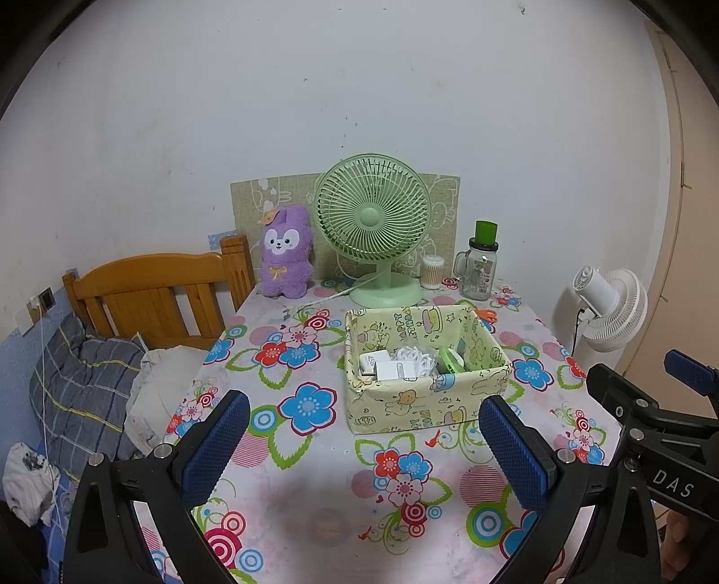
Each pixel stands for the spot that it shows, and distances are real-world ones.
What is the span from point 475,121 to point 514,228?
324 millimetres

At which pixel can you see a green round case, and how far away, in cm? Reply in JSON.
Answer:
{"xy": [450, 360], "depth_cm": 33.3}

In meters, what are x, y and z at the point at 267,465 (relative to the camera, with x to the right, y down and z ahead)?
(-0.116, 0.184, 0.287)

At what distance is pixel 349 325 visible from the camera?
0.379m

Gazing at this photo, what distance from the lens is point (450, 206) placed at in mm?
660

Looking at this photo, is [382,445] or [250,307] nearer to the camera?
[382,445]

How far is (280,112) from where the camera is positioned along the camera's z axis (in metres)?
0.520

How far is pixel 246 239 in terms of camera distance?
2.220 ft

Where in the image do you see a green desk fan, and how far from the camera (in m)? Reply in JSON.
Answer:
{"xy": [375, 229], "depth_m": 0.473}

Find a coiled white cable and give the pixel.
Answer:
(416, 355)

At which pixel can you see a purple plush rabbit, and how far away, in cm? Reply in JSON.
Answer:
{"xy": [288, 252], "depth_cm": 61.5}

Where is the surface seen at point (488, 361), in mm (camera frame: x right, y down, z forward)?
(169, 63, 340)

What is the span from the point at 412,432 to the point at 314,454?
12.8cm

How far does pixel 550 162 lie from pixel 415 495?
0.866 m

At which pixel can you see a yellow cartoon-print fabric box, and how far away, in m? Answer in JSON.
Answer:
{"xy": [407, 407], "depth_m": 0.296}

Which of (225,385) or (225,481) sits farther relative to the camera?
(225,385)

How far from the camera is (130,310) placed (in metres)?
0.732

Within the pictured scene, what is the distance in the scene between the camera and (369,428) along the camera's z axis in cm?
31.8

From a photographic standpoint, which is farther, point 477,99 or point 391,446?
point 477,99

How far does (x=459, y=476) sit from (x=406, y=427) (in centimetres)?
9.2

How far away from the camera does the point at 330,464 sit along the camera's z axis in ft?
0.960

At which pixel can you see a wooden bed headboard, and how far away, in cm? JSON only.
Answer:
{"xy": [153, 292], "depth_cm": 71.0}

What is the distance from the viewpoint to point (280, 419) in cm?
35.0
